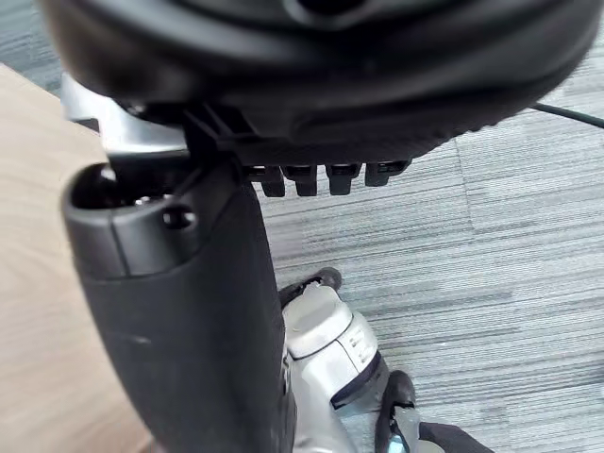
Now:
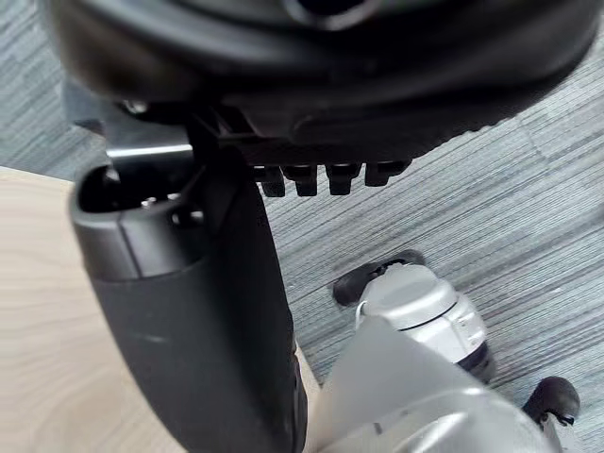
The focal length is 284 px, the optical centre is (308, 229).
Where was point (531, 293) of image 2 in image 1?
[422, 340]
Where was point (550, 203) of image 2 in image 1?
[464, 268]
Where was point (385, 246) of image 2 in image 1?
[317, 256]
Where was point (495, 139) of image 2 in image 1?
[440, 198]
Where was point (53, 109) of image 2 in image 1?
hidden
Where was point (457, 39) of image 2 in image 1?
on the gripper
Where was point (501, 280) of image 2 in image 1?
[401, 320]
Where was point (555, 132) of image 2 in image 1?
[490, 210]
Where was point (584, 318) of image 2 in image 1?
[457, 376]
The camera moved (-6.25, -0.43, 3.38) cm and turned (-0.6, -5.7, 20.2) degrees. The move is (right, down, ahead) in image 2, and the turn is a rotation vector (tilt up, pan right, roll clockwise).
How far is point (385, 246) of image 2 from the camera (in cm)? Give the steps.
Same point in image 1: (317, 256)
Lens distortion: small
Corrected for the turn = (317, 256) rotated by (0.6, 5.7, -20.2) degrees = (353, 244)
Shift in x = 353 - 385 = -32 px
Pixels from centre = 353 - 308 = 45 px
Depth = (focal length * move right - pixels from centre * move ahead) / shift = (284 * (-6.25) - 45 * 3.38) / (-32) = (-1775 - 152.1) / (-32) = -1927.1 / (-32) = 60.2 cm
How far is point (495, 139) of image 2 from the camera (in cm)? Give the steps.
Same point in image 1: (440, 198)
Lens distortion: small
Corrected for the turn = (440, 198) rotated by (0.6, 5.7, -20.2) degrees = (455, 142)
Shift in x = 455 - 495 = -40 px
Pixels from centre = 455 - 308 = 147 px
Depth = (focal length * move right - pixels from centre * move ahead) / shift = (284 * (-6.25) - 147 * 3.38) / (-40) = (-1775 - 496.86) / (-40) = -2271.86 / (-40) = 56.8 cm
